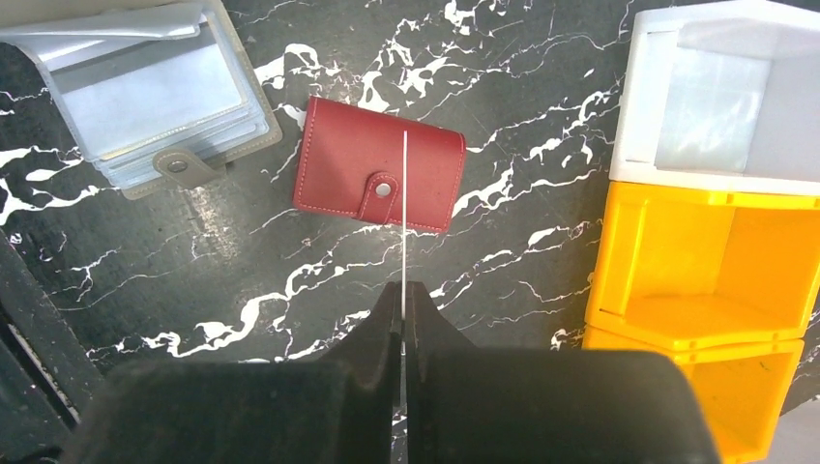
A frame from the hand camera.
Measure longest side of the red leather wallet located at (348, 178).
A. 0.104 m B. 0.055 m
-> A. 0.104 m
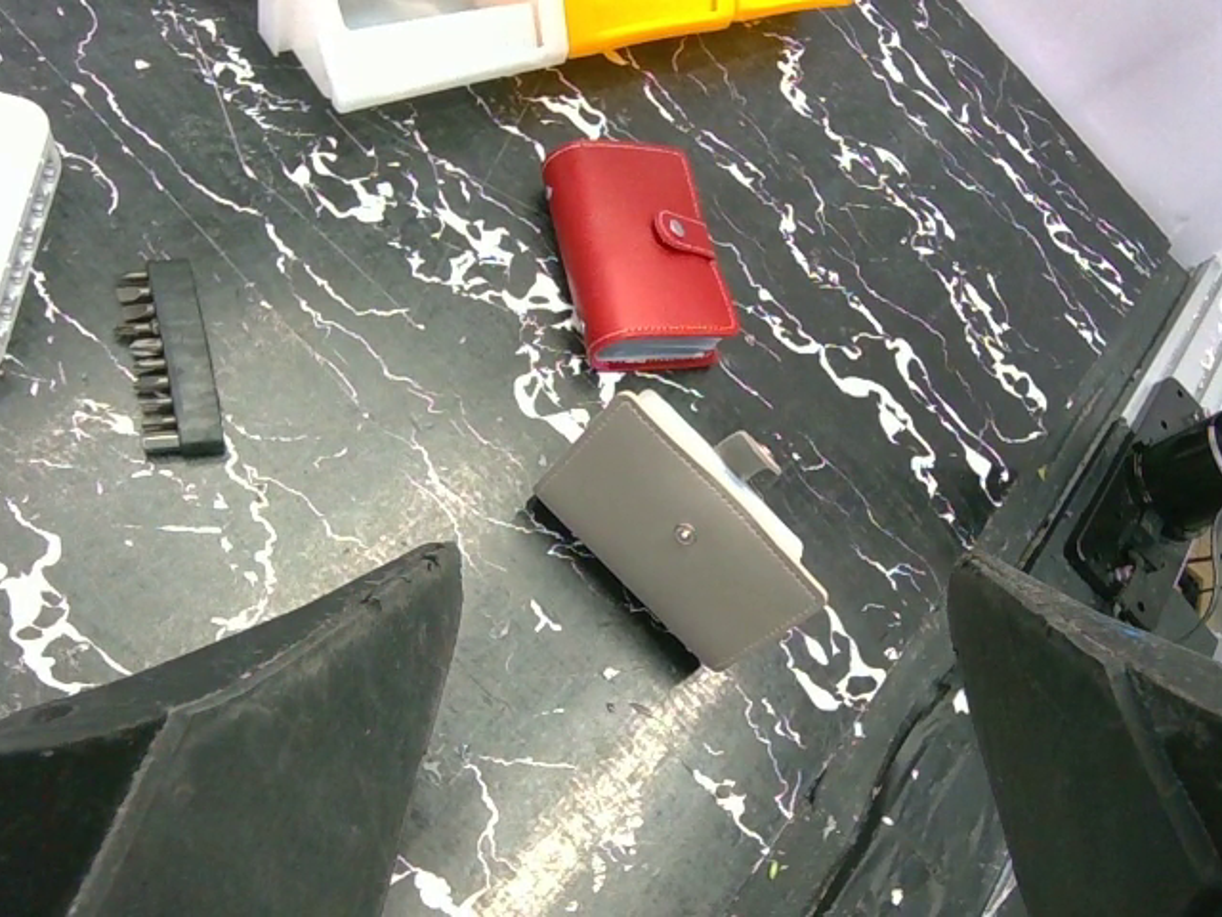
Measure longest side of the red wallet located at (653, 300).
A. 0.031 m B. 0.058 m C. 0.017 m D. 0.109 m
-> D. 0.109 m
